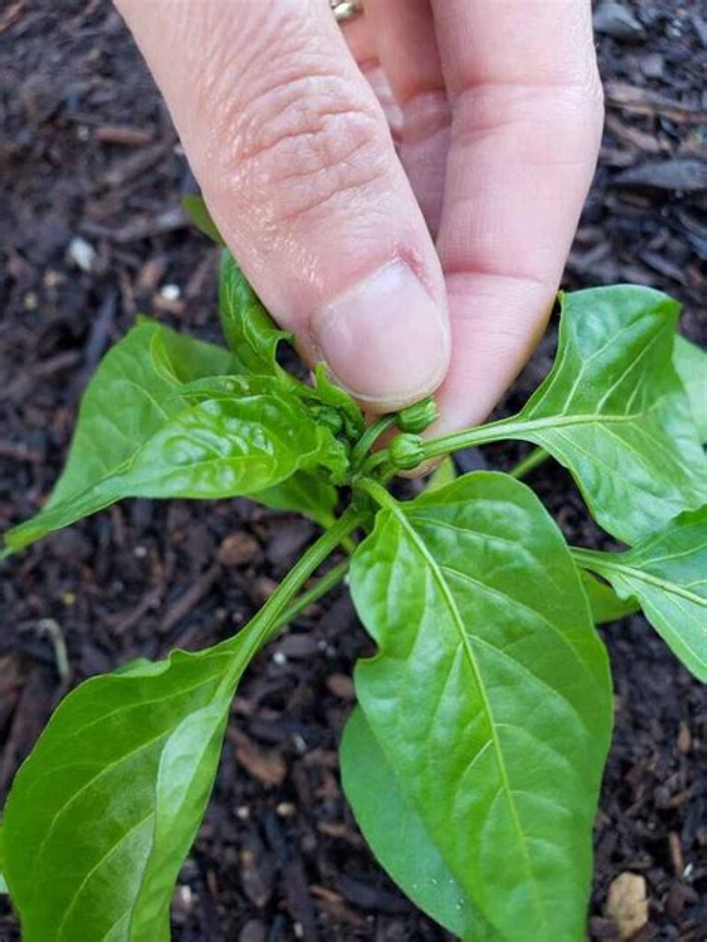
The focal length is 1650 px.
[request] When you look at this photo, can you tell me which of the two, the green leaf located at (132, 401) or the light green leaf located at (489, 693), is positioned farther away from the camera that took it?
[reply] The green leaf, I'd say.
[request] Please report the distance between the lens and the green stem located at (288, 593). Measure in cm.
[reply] Approximately 21.8 cm.
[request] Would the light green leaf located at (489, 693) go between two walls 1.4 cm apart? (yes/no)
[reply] no
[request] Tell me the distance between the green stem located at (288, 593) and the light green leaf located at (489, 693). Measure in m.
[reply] About 0.036 m, straight-line.
